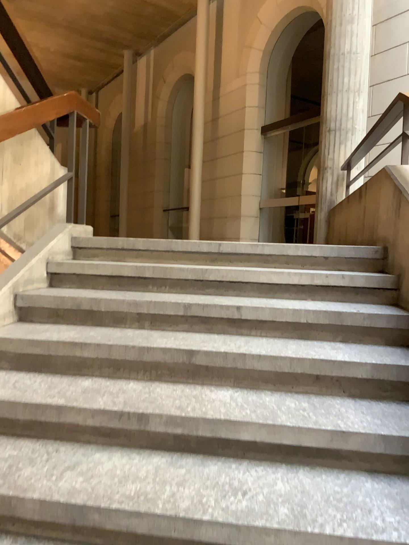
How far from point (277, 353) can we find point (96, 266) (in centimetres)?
124

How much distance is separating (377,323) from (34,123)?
207 cm

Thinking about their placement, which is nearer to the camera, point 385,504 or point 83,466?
point 385,504

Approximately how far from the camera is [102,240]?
2896 millimetres

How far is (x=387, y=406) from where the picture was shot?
172cm

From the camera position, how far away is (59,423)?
1.66 meters

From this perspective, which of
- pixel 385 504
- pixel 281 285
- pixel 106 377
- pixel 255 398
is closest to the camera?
pixel 385 504

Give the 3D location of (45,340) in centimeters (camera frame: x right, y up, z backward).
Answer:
(-70, -33, -200)

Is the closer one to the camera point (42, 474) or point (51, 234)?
point (42, 474)

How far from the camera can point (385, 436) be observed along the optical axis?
1466 millimetres

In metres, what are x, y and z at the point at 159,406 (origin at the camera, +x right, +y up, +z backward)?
(-0.16, -0.51, -1.66)

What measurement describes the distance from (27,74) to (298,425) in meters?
2.51

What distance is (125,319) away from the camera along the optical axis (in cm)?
226

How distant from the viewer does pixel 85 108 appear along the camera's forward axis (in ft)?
10.2

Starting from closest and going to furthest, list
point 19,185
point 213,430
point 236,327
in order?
1. point 213,430
2. point 236,327
3. point 19,185

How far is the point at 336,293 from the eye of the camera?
239cm

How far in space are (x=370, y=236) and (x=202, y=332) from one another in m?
1.54

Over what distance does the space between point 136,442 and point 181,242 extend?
4.90 ft

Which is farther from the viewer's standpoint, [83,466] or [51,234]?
[51,234]

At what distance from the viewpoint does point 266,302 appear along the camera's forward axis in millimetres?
2260

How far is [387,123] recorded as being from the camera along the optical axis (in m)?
3.38

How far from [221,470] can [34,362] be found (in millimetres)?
1007

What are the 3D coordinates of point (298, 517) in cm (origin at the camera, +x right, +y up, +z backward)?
(26, -69, -125)
